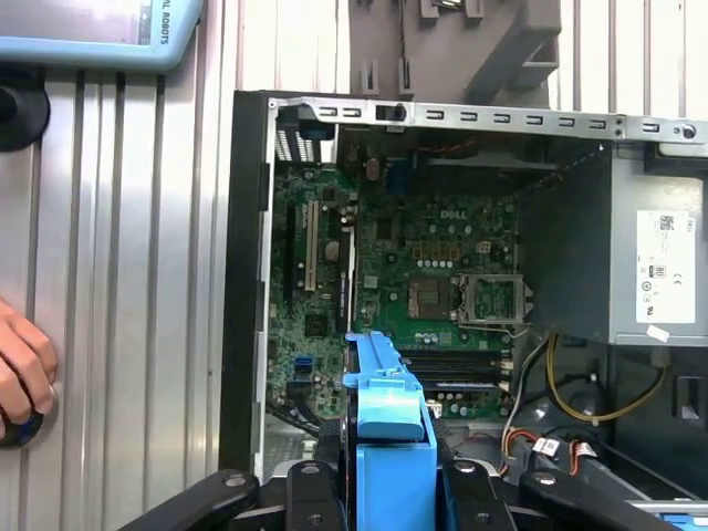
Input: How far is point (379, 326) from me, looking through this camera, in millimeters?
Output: Depth: 430 mm.
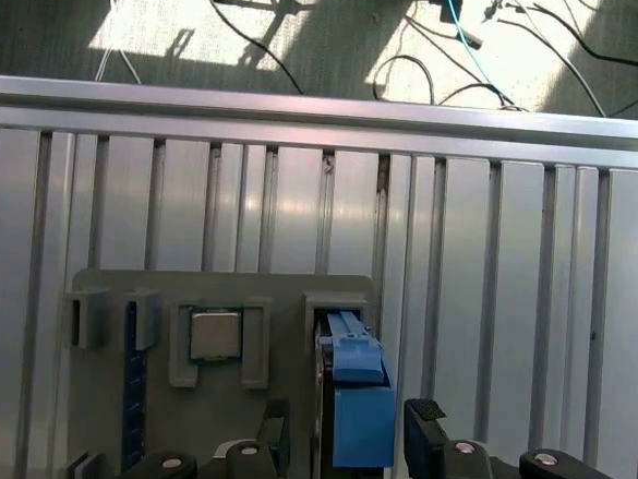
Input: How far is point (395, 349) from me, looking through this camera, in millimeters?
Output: Depth: 302 mm.
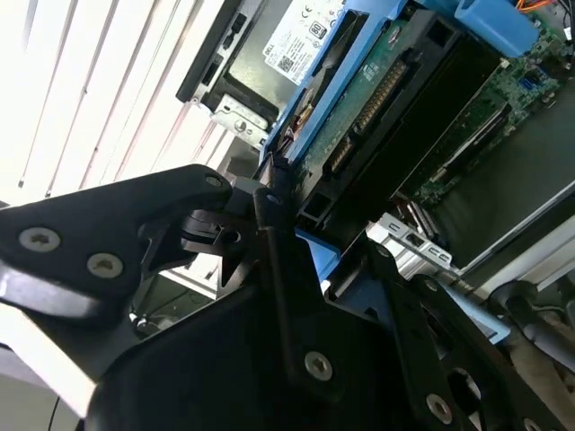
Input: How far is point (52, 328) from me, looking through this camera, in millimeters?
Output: Depth: 62 mm.
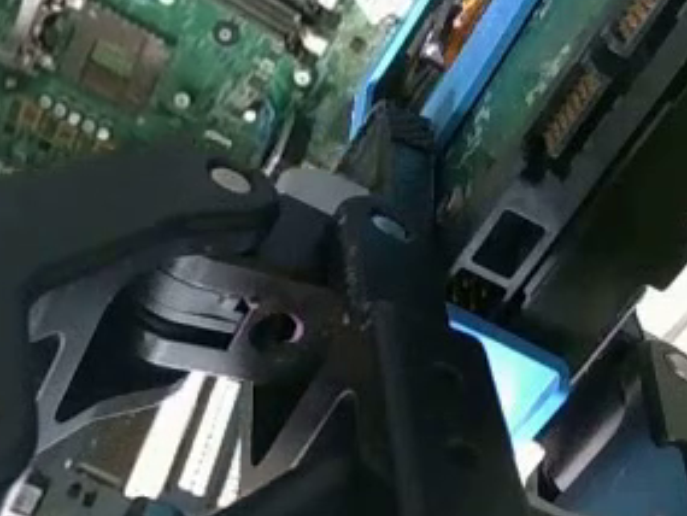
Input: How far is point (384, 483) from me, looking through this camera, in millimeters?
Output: Depth: 77 mm.
